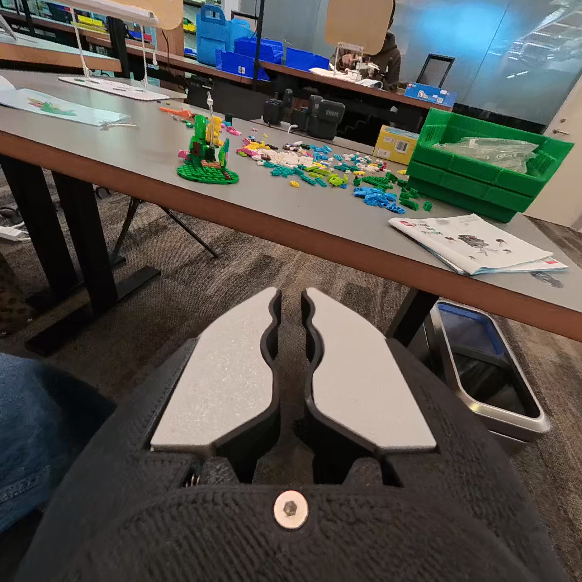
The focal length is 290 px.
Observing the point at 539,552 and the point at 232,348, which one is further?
the point at 232,348

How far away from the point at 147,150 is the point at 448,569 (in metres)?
0.520

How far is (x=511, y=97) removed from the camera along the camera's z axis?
3.294 metres

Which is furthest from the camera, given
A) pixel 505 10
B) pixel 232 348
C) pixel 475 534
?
pixel 505 10

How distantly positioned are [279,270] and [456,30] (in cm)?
352.3

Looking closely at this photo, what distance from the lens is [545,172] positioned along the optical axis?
1.544ft

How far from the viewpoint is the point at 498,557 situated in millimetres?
42

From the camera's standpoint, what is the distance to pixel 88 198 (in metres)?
0.905

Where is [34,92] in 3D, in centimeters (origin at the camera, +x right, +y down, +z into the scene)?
(-47.0, -36.1, 56.2)

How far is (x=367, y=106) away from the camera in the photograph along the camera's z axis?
70.63 inches

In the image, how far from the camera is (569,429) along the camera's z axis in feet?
3.517

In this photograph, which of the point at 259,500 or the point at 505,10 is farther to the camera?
the point at 505,10

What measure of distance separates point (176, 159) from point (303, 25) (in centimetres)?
415.7

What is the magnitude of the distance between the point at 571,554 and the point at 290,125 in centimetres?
142.2

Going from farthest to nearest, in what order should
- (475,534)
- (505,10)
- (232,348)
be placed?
(505,10)
(232,348)
(475,534)

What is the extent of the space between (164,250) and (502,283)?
1526 millimetres

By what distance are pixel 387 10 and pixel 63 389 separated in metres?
2.105

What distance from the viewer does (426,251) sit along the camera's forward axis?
0.338 m

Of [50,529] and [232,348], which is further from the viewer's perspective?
[232,348]

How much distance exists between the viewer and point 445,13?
10.327 feet

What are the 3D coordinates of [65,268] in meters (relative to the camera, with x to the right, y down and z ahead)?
(-0.842, -0.077, 1.097)

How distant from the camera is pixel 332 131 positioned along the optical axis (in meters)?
0.846

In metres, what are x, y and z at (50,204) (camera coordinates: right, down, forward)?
(-0.784, -0.276, 0.974)
